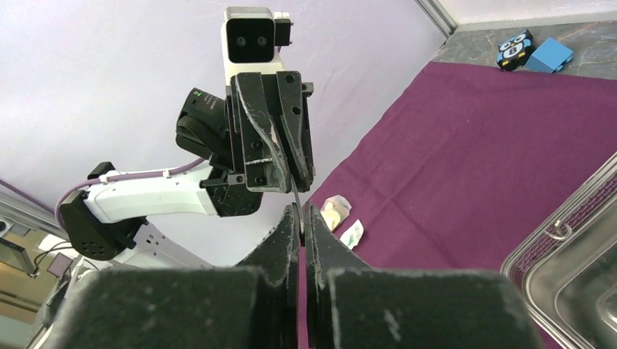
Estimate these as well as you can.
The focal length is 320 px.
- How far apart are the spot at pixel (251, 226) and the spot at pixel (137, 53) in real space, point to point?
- 530 millimeters
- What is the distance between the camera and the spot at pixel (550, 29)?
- 511 millimeters
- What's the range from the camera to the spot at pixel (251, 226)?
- 932 millimeters
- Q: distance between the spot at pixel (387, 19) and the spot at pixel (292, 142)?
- 684 millimeters
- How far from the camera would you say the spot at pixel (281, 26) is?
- 277 millimeters
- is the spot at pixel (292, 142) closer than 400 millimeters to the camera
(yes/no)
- Yes
